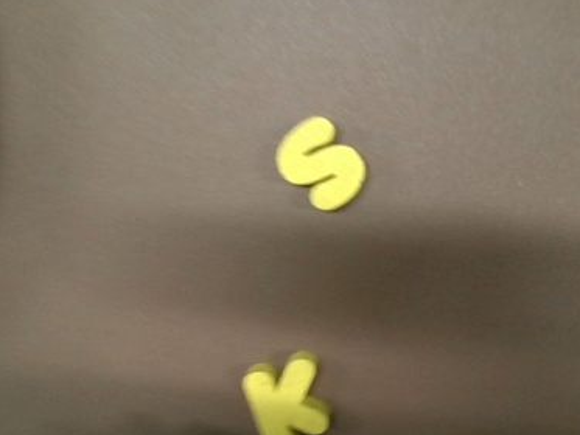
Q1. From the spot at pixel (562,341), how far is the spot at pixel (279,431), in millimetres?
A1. Just about 86 mm.

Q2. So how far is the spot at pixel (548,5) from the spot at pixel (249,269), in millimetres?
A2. The distance is about 109 mm.

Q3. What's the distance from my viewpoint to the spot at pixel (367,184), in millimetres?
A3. It's roughly 171 mm from the lens.

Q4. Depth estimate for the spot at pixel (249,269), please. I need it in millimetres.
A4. Roughly 178 mm.

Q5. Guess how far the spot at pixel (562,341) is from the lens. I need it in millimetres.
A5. Close to 168 mm.

